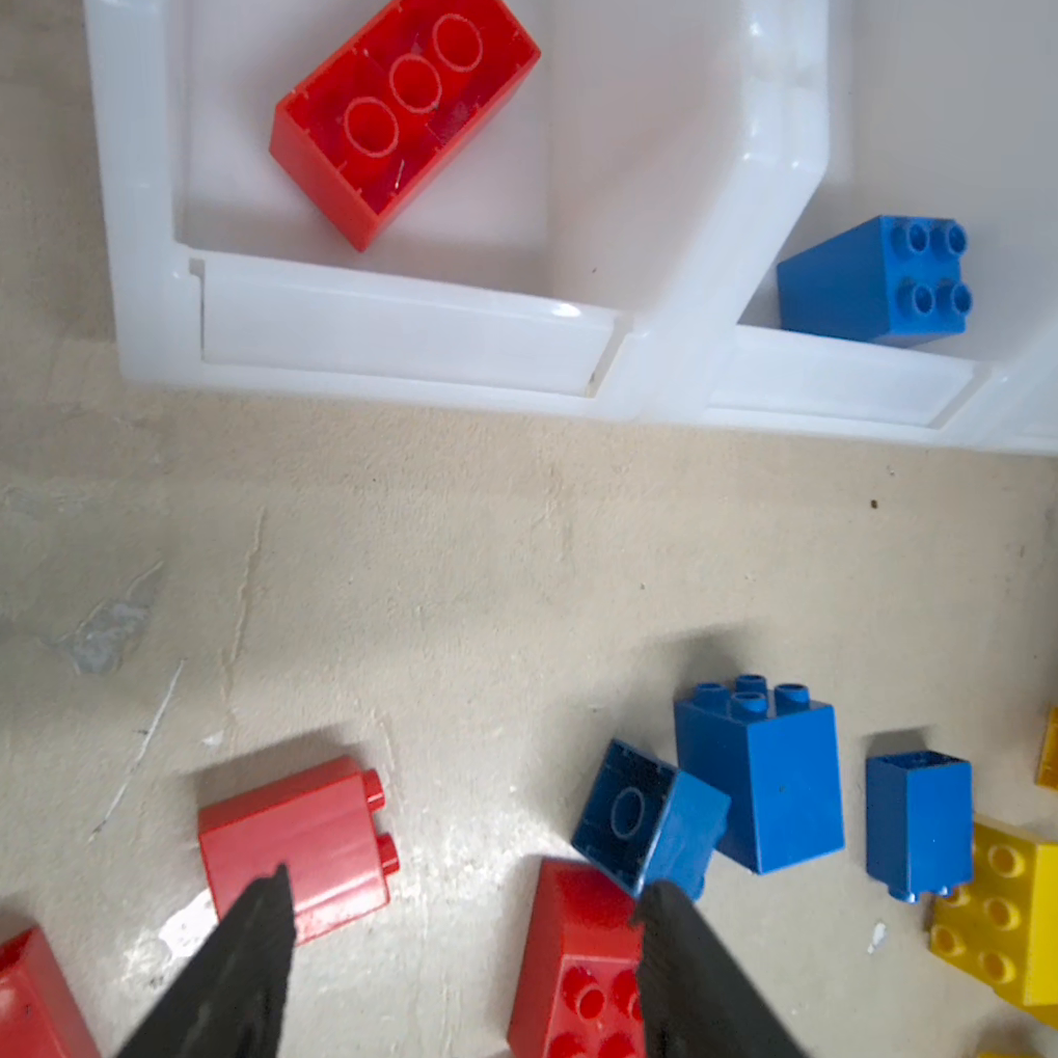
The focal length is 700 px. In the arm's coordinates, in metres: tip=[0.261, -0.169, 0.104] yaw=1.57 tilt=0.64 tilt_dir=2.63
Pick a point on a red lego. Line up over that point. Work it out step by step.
Red lego: at (303, 829)
Spot straight below the gripper: (351, 783)
Gap right in the picture ≈ -0.011 m
Gap up in the picture ≈ -0.009 m
Picture right, in the arm's axes = (cos(yaw), sin(yaw)) = (cos(1.57), sin(1.57)) = (0.001, 1.000)
Picture up, in the arm's axes = (-sin(yaw), cos(yaw)) = (-1.000, 0.001)
Move = gap right * picture right + gap up * picture up = -0.011 * (0.001, 1.000) + (-0.009) * (-1.000, 0.001) = (0.009, -0.011) m
Target = tip + move = (0.261, -0.169) + (0.009, -0.011) = (0.270, -0.180) m
Length of the move = sqrt(0.009^2 + (-0.011)^2) = 0.014 m
Lined up before the move (within 0.02 m)? 0.014 < 0.02, so yes
